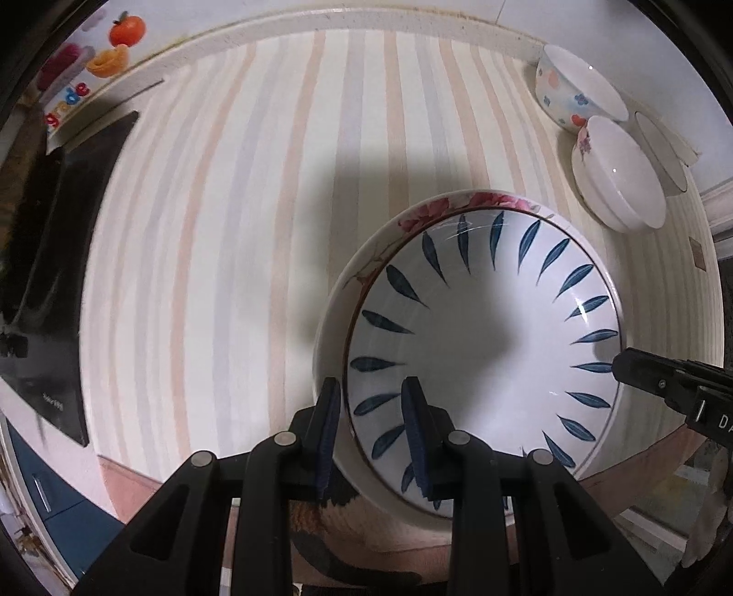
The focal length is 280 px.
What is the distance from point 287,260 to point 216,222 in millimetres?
68

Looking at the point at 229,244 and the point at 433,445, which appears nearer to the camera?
the point at 433,445

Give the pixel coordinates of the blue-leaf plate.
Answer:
(481, 349)

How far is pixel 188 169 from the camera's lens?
0.185 metres

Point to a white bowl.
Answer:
[619,181]

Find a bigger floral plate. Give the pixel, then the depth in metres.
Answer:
[454,204], 0.134 metres

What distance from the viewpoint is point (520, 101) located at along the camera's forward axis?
198mm

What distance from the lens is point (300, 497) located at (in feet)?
0.210

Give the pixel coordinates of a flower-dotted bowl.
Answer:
(575,94)

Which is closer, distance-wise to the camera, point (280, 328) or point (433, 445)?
point (433, 445)

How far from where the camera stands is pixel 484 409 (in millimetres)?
150

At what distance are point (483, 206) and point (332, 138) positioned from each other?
0.426 feet

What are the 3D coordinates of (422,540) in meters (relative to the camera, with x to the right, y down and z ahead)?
(0.041, 0.175, 0.159)

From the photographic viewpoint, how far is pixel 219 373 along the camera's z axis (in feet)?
0.558

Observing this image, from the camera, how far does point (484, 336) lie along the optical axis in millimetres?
152

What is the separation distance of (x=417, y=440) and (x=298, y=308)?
11.9 cm

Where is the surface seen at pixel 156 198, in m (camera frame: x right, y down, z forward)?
(-0.189, -0.100, 0.182)

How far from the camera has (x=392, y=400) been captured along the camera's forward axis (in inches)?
5.41

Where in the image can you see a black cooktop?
(51, 275)

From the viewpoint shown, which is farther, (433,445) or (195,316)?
(195,316)

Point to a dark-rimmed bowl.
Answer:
(662, 151)

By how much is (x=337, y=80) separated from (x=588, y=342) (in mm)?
296

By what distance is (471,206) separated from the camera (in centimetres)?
13.5
